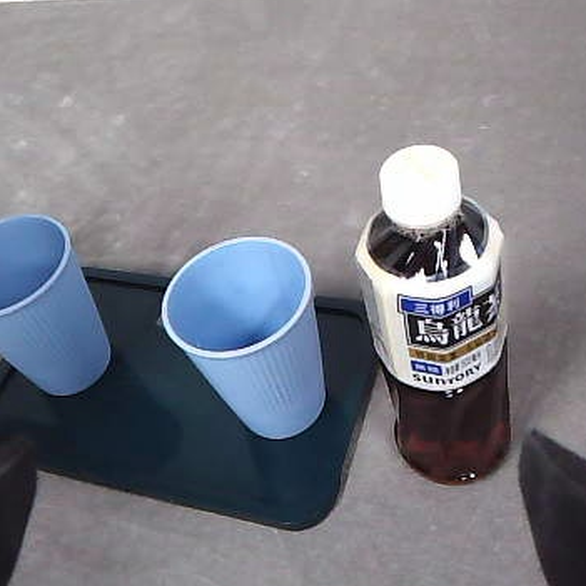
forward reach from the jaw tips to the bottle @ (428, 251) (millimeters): 179
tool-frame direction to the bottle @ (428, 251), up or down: down
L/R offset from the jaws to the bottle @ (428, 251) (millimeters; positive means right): +60
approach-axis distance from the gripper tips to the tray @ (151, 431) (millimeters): 308
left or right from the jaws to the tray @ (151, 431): left
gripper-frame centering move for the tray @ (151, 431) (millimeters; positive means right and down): [-81, +193]
